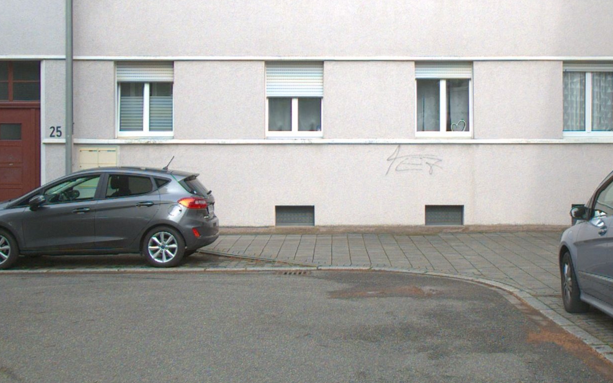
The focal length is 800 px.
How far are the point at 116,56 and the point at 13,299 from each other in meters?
7.90

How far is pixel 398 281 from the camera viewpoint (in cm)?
1041

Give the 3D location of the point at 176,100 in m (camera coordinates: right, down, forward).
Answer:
(-2.61, -1.74, 16.25)

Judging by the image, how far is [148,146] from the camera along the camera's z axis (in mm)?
16324

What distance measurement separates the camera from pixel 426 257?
502 inches

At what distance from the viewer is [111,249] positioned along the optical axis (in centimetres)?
1233

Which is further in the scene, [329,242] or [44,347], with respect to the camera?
[329,242]

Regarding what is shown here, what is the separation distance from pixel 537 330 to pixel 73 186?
877 cm

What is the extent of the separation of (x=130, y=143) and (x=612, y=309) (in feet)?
36.9

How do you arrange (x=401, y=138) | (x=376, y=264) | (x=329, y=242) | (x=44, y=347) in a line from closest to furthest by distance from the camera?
(x=44, y=347) < (x=376, y=264) < (x=329, y=242) < (x=401, y=138)

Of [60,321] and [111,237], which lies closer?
[60,321]

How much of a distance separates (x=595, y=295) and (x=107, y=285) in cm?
595

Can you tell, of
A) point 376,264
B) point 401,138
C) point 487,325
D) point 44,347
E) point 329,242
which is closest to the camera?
point 44,347

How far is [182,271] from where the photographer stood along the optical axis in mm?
11981

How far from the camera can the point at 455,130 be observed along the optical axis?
16.8m

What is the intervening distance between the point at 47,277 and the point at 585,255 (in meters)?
7.44

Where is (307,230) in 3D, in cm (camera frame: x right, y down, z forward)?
(1, 75, 1625)

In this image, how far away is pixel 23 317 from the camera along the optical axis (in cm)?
814

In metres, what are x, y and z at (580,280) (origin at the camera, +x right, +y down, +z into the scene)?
(2.74, 0.85, 7.97)

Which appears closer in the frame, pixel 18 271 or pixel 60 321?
pixel 60 321

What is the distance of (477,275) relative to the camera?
36.2 feet

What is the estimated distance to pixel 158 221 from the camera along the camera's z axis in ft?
40.0

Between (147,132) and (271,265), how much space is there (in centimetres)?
546
